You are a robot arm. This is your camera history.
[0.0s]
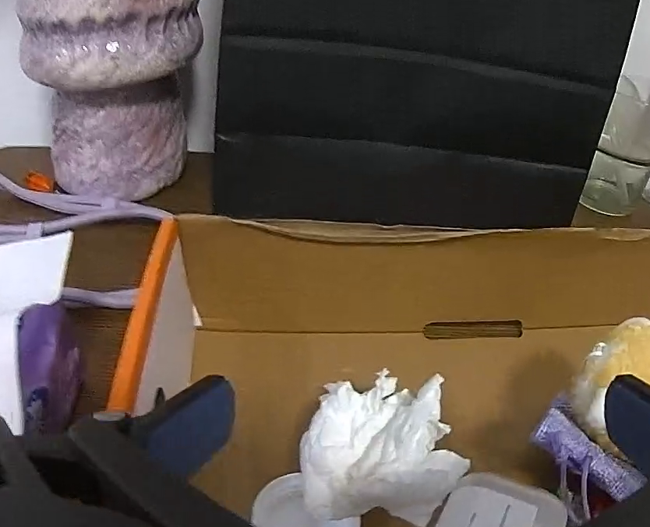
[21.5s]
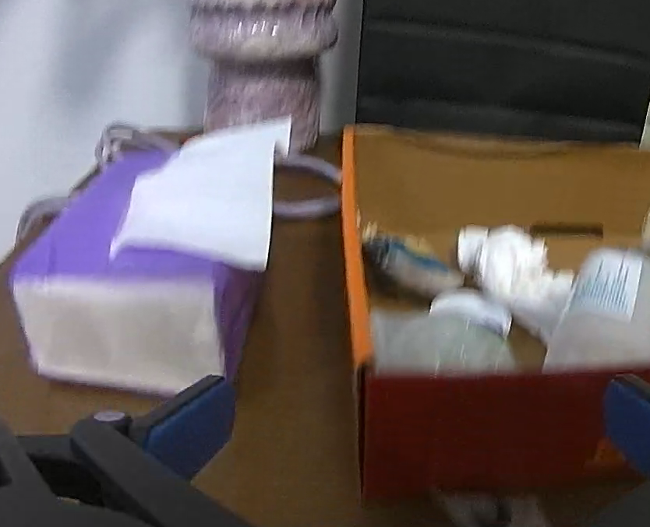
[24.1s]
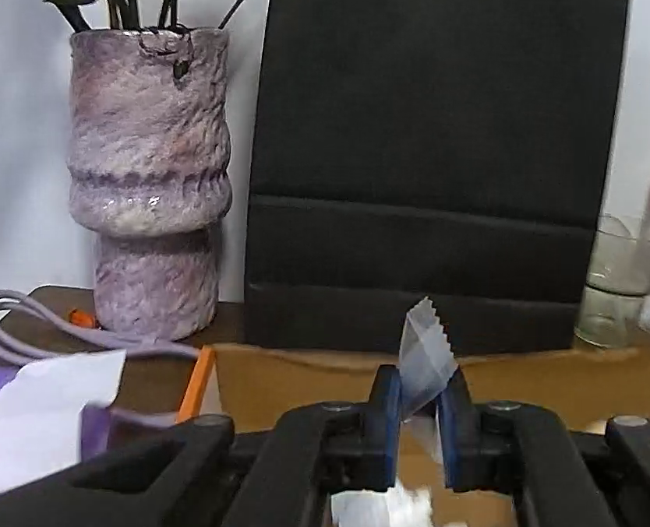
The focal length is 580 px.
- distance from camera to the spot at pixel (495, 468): 93 mm
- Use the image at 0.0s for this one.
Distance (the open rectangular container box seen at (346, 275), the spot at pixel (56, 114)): 253 mm
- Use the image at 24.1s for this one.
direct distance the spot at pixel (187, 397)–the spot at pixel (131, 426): 110 mm
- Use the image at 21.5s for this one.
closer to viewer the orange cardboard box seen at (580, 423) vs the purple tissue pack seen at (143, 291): the orange cardboard box
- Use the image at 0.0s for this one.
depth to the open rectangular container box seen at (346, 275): 295 mm
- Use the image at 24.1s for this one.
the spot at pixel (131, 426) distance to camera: 352 mm
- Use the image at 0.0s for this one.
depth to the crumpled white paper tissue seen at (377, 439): 212 mm
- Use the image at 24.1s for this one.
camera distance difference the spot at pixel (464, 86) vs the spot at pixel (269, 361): 57 mm
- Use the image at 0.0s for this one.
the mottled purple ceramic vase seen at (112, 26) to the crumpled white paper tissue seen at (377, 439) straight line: 280 mm
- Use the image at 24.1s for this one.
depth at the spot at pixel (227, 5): 463 mm
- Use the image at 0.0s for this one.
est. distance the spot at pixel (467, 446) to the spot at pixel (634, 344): 95 mm
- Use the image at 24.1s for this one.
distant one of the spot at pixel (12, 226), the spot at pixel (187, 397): the spot at pixel (12, 226)
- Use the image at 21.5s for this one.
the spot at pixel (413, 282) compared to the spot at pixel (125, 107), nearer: the spot at pixel (413, 282)
